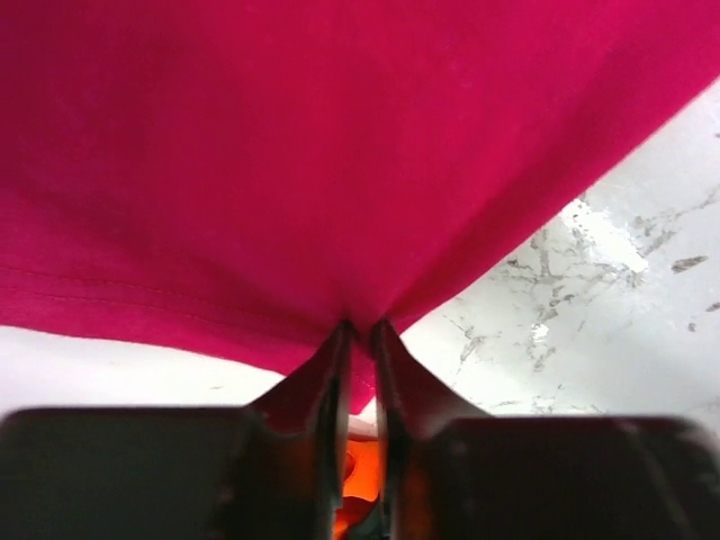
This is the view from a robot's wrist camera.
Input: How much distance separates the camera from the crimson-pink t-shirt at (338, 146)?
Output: 10.4 centimeters
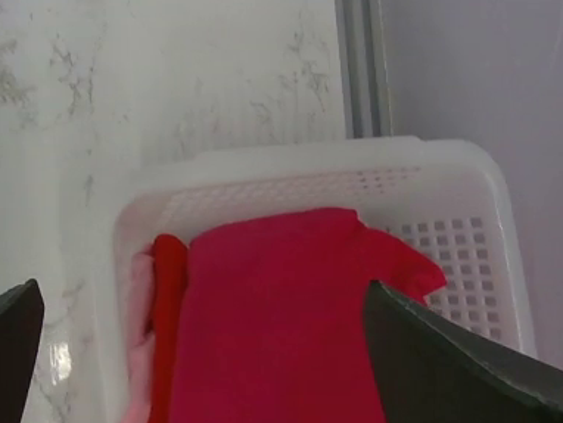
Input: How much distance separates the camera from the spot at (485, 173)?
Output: 38.1 centimeters
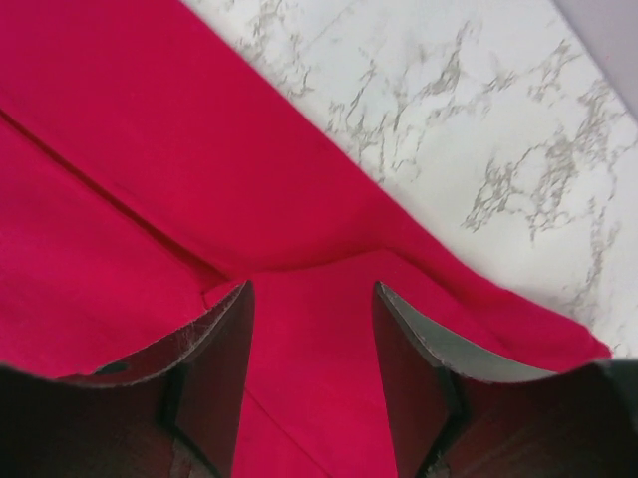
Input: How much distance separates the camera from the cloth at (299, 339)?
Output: 24.5 centimeters
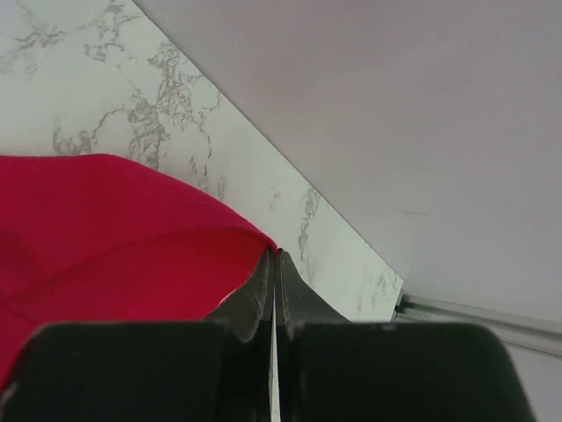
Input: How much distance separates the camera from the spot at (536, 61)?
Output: 14.8 centimeters
